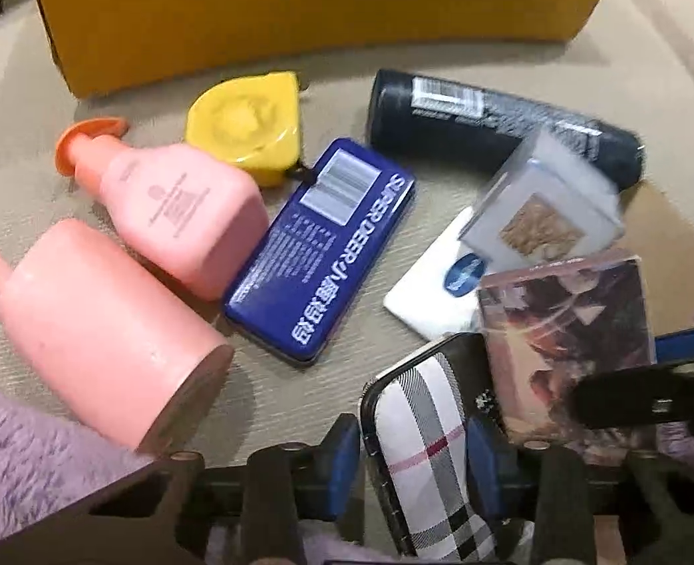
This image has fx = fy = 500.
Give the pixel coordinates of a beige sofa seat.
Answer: [685, 63]
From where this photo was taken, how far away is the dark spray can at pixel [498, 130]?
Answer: The depth of the dark spray can at pixel [498, 130] is 0.223 m.
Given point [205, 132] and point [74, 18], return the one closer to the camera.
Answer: Measured from the camera, the closer of point [205, 132] and point [74, 18] is point [74, 18].
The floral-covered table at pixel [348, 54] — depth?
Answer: I'd need a view that shows the floral-covered table, and this one doesn't.
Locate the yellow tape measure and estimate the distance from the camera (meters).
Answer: [245, 126], 0.224 m
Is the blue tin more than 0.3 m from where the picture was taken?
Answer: no
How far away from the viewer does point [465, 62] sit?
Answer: Point [465, 62] is at a depth of 0.294 m.
